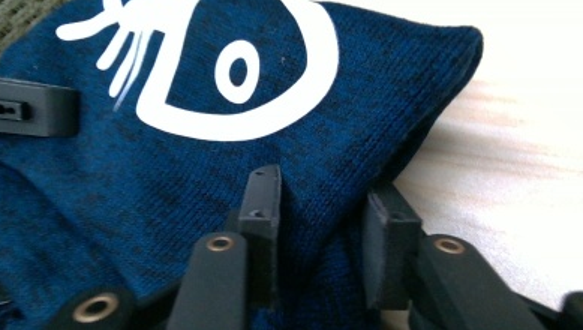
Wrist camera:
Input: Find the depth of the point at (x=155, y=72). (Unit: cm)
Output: 11.9
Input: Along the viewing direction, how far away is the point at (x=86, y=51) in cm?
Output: 15.3
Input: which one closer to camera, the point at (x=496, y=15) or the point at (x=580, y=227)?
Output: point at (x=580, y=227)
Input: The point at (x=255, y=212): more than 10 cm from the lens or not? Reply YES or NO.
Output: NO
